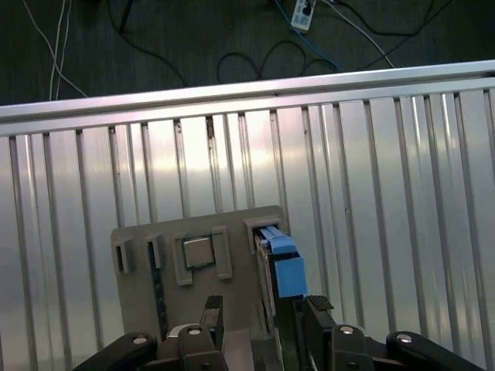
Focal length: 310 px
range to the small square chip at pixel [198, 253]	35.5 cm
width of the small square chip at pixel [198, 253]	3.1 cm
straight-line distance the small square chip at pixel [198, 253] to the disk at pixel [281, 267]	16.1 cm
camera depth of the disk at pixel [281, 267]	21.6 cm
